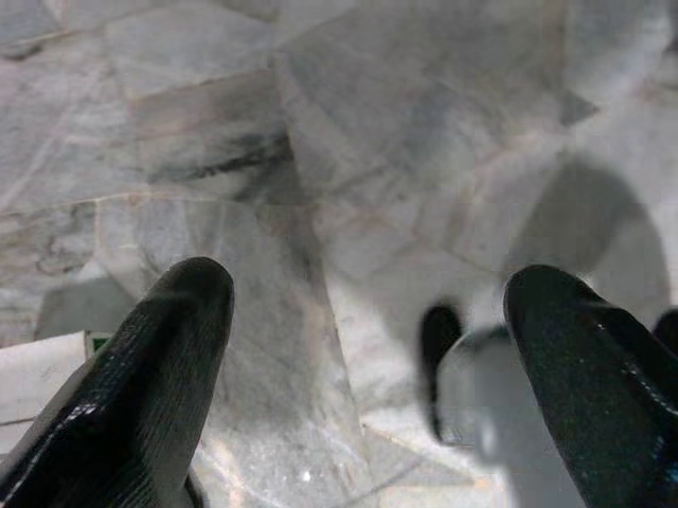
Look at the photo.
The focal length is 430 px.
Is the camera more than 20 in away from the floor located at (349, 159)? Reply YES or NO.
YES

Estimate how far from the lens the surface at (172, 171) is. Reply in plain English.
Close to 29.3 in.

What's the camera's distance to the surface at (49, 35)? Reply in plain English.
32.5 in.

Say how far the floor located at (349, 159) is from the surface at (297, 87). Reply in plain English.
6.0 in

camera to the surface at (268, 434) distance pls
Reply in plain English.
Somewhere near 27.3 in.

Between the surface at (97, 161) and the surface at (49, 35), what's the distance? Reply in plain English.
Roughly 11.3 in.

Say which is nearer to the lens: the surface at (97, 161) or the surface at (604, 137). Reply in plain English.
The nearer one is the surface at (604, 137).

